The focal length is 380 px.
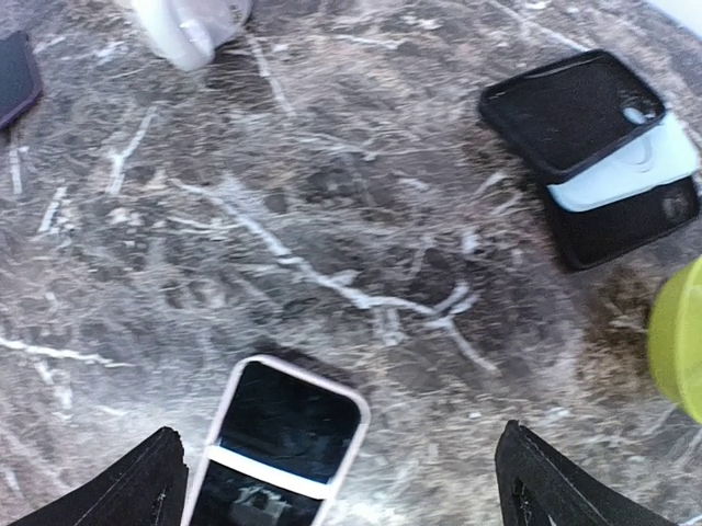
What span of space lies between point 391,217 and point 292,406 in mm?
118

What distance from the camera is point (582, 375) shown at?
194 mm

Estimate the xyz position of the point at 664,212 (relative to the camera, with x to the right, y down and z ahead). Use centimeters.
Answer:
(22.6, -3.6, 19.4)

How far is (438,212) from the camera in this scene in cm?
21.2

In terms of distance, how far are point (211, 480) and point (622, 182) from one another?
305mm

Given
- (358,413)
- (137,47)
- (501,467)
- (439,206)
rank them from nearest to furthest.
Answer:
(501,467), (358,413), (439,206), (137,47)

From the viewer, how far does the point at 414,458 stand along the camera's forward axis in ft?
0.631

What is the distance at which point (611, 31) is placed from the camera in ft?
0.749

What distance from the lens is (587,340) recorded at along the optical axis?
0.645 ft

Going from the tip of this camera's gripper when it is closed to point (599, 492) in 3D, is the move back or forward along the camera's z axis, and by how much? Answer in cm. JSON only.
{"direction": "back", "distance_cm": 3.9}

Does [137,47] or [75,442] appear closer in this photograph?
[75,442]

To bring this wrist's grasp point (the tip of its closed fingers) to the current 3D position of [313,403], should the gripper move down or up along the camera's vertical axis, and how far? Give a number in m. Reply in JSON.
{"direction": "down", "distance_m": 0.021}

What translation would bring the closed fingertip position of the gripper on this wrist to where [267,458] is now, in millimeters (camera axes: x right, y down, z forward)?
(-41, 54, 91)

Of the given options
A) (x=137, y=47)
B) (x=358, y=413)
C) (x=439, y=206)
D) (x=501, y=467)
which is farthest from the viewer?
(x=137, y=47)

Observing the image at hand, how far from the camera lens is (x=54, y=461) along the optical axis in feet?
0.649

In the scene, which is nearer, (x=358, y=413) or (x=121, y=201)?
(x=358, y=413)

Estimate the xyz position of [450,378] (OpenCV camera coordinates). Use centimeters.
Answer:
(6.1, 6.4, 19.8)

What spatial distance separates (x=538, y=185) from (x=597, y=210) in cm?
4.2

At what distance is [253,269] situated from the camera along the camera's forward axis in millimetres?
212

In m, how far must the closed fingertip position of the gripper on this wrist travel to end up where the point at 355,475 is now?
0.121

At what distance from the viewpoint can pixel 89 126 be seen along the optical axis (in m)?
0.233

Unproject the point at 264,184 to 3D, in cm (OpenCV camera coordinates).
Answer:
(-4.5, -4.7, 21.8)

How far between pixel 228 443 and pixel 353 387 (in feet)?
0.254

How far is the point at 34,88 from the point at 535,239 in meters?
0.426

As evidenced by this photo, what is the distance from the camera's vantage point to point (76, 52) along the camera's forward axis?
0.247 m

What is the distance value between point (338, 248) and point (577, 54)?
0.246m

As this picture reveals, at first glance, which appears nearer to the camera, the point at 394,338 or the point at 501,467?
the point at 501,467
